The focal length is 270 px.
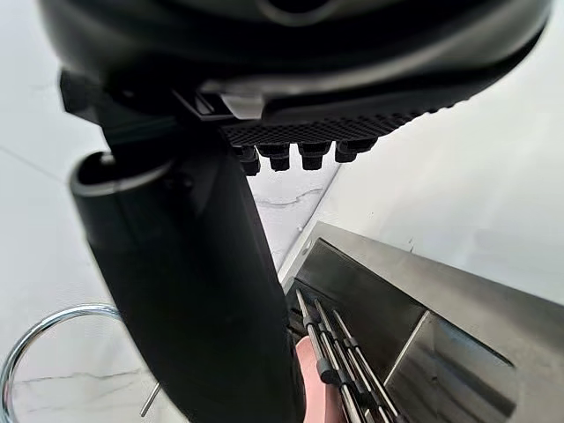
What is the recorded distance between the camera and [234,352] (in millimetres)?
62

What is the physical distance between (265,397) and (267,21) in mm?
83

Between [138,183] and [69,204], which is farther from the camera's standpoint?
[69,204]

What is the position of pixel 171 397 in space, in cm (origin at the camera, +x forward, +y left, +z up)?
(6.2, 2.7, -4.2)

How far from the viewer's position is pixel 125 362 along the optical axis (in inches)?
20.70

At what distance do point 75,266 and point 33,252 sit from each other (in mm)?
77

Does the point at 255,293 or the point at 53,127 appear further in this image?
the point at 53,127

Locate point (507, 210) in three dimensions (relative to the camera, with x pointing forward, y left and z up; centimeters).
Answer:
(13.7, -11.2, 0.3)

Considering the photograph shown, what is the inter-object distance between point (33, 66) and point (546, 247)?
719 mm

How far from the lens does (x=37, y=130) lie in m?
0.475

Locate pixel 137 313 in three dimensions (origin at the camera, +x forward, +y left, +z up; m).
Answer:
(0.052, 0.029, -0.019)

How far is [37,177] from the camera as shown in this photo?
1.581 ft

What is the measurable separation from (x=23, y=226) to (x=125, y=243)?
63.5cm

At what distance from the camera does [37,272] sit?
498 mm

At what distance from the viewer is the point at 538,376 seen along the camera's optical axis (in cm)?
6.6

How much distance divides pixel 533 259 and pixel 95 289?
0.627 meters

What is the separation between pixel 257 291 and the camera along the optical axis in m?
0.063

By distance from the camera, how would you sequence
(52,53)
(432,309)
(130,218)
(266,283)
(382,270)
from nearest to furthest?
(130,218) → (266,283) → (432,309) → (382,270) → (52,53)

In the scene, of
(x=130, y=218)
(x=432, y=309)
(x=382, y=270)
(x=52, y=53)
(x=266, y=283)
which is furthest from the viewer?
(x=52, y=53)

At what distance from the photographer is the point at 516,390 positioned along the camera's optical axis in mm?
68

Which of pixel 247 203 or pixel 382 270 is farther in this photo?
pixel 382 270

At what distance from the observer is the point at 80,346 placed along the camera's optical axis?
51.8 centimetres

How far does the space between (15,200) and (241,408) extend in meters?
0.640
